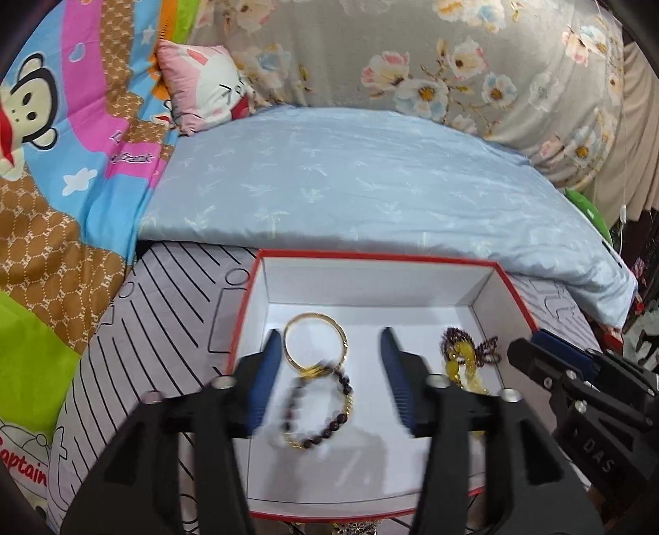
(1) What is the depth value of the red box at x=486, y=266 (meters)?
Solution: I'd say 0.214 meters.
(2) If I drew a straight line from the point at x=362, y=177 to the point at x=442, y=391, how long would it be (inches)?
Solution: Close to 14.8 inches.
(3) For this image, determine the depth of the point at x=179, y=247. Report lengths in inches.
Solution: Looks like 11.1 inches.
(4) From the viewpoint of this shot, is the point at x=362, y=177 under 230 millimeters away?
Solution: No.
